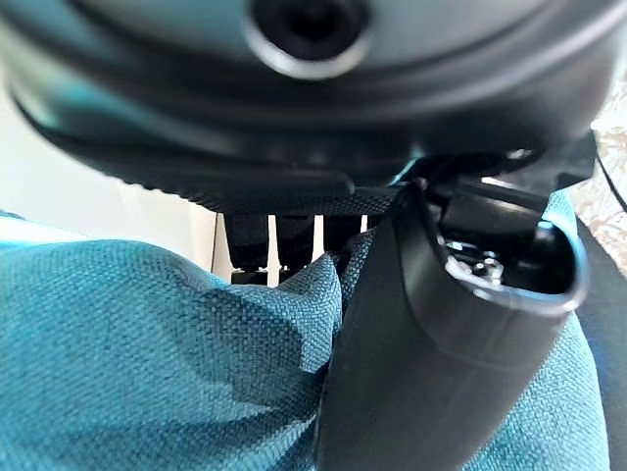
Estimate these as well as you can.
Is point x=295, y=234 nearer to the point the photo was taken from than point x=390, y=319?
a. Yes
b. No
b
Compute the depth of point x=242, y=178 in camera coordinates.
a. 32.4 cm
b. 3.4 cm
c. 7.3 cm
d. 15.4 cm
c
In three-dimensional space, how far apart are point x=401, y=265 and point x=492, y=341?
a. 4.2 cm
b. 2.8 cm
b
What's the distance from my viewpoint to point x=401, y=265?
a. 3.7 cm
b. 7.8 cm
b
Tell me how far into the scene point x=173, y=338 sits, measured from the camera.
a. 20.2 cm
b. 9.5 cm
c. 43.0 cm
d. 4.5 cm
b
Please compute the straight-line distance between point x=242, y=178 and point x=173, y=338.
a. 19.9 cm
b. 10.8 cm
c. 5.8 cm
c
